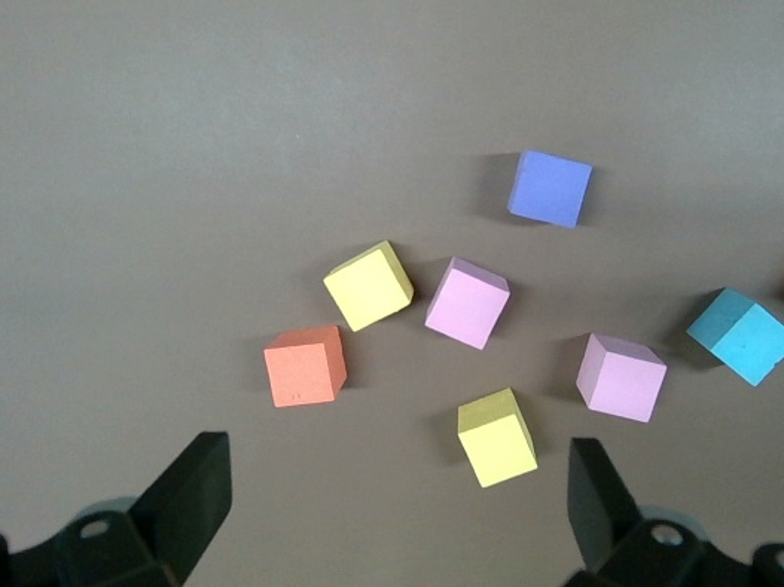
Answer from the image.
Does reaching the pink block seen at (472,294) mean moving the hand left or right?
right
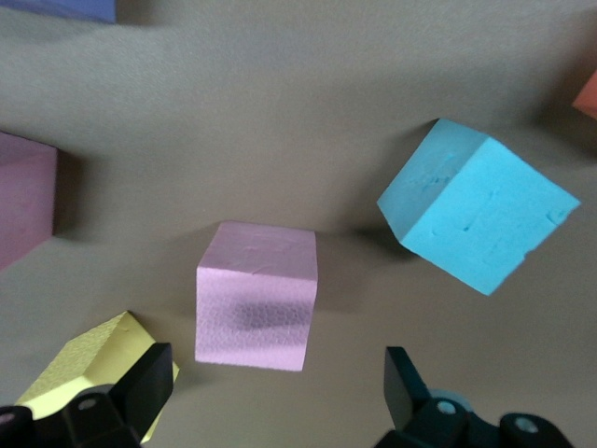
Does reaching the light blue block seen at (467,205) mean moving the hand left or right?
right
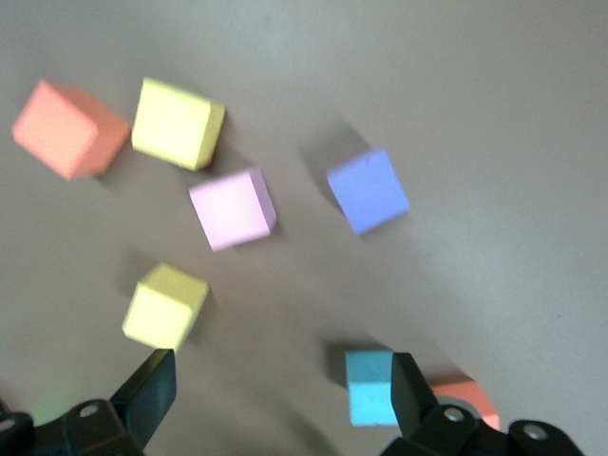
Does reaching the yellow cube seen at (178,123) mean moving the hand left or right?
left
